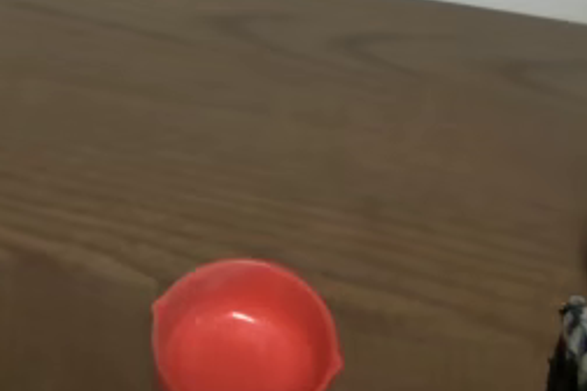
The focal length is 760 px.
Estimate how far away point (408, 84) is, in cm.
47.7
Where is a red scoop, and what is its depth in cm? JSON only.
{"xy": [245, 329], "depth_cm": 30.1}
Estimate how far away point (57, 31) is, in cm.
48.4
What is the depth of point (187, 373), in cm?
28.0
